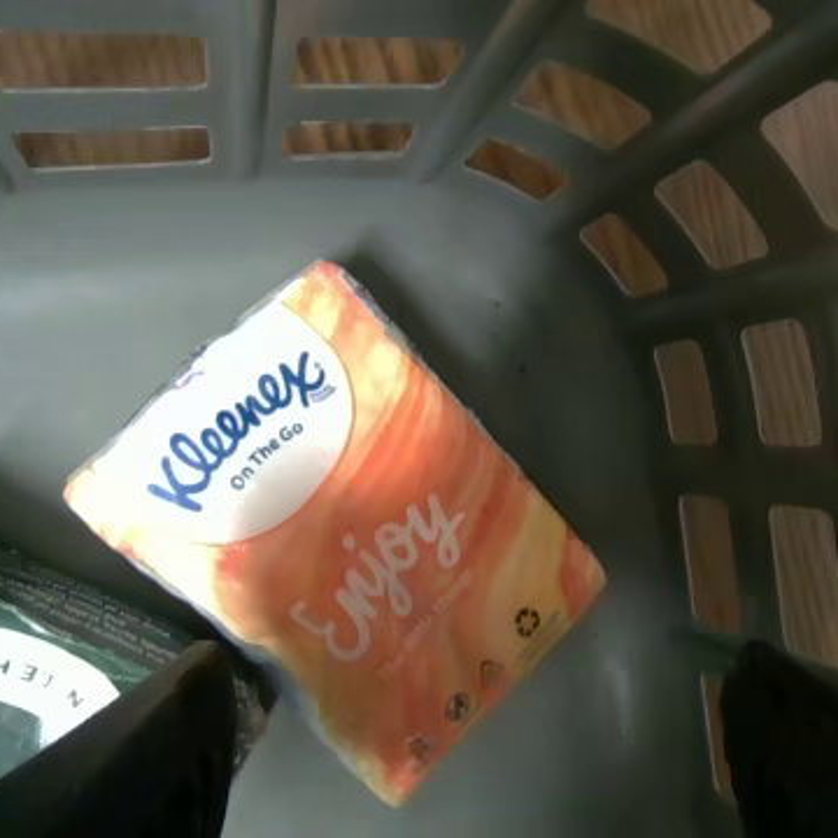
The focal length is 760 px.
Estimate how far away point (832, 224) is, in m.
0.10
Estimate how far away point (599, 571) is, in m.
0.14
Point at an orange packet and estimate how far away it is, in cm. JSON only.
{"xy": [306, 487], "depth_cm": 11.3}
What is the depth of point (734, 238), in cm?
11.7
